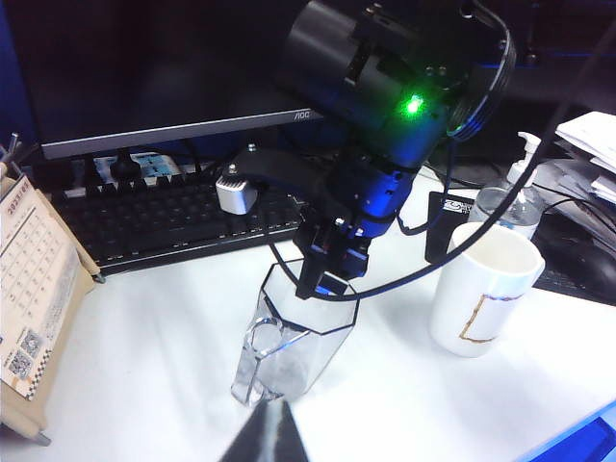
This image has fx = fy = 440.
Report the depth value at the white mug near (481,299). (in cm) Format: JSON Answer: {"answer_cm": 40.7}
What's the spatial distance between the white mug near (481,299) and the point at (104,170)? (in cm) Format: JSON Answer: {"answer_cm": 50.3}
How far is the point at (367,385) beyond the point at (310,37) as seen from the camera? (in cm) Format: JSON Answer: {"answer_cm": 15.8}
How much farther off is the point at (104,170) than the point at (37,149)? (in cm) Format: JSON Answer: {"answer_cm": 17.0}
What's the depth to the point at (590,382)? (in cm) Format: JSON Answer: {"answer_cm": 45.2}
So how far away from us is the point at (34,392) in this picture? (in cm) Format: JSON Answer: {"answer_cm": 34.2}
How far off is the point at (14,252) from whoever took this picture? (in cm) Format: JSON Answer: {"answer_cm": 36.1}
